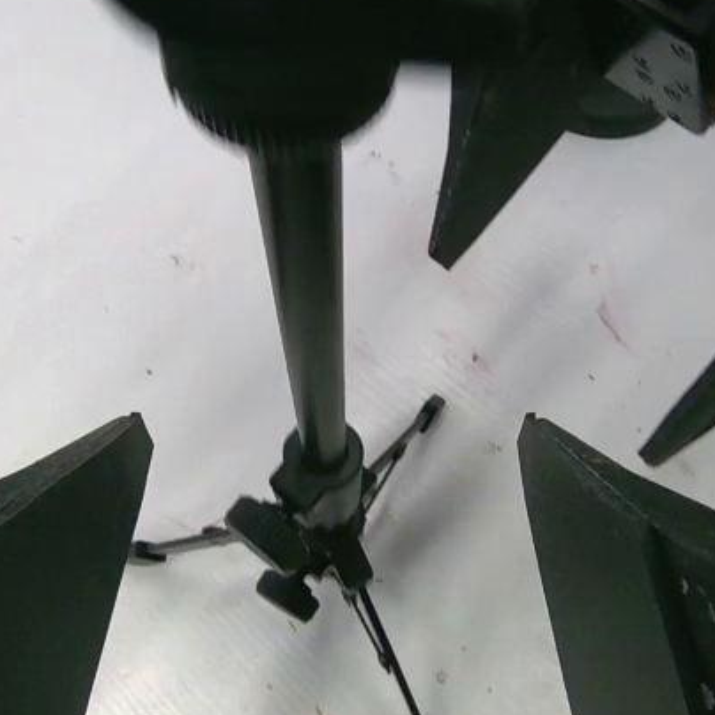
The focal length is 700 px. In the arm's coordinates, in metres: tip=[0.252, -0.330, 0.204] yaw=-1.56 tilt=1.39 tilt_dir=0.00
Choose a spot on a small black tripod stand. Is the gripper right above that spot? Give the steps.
Small black tripod stand: pixel (273, 526)
Spot straight below the gripper: (332, 437)
Offset right in the image ≈ -0.014 m
Offset up in the image ≈ -0.014 m
Image right, in the arm's axes = (cos(yaw), sin(yaw)) = (cos(-1.56), sin(-1.56)) = (0.011, -1.000)
Image up, in the arm's axes = (-sin(yaw), cos(yaw)) = (1.000, 0.011)
Move = offset right × image right + offset up × image up = -0.014 × (0.011, -1.000) + (-0.014) × (1.000, 0.011) = (-0.014, 0.014) m
New position = tip + move = (0.252, -0.330) + (-0.014, 0.014) = (0.238, -0.316) m
Length of the move = √((-0.014)² + 0.014²) = 0.01980 m
Lined up (within 0.02 m)? 0.01980 < 0.02, so yes
